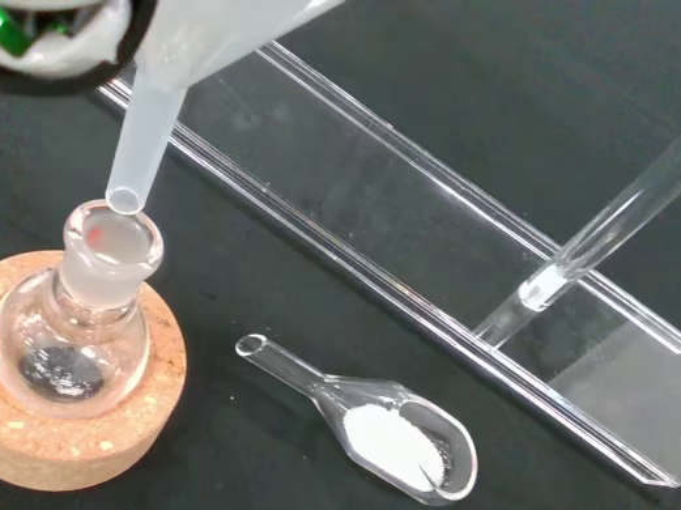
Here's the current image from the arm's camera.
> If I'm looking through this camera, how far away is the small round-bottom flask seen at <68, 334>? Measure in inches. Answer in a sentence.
The camera sees the small round-bottom flask seen at <68, 334> at a depth of 9.6 inches.
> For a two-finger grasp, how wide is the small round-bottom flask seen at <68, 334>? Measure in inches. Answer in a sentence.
The breadth of the small round-bottom flask seen at <68, 334> is about 1.8 inches.
